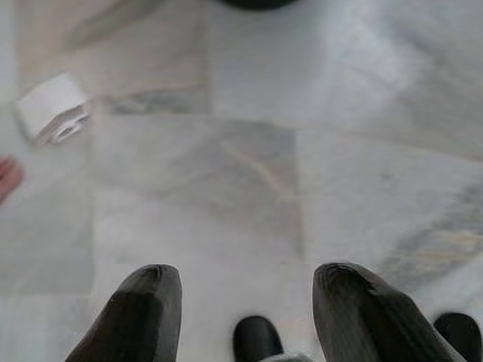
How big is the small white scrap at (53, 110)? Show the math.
Real size ≈ 11.3 cm
Endpoints: (25, 129), (82, 92)
Size in pixels = √((82 - 25)² + (129 - 92)²) = 68 px
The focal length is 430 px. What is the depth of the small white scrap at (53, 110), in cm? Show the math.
Distance = focal length · real size / size in pixels = 430 · 11.3 / 68 = 71.5 cm
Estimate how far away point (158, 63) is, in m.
0.73
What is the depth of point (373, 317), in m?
0.07
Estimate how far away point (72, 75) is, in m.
0.74
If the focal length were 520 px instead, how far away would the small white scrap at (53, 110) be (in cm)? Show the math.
Distance = focal length · real size / size in pixels = 520 · 11.3 / 68 = 86.4 cm
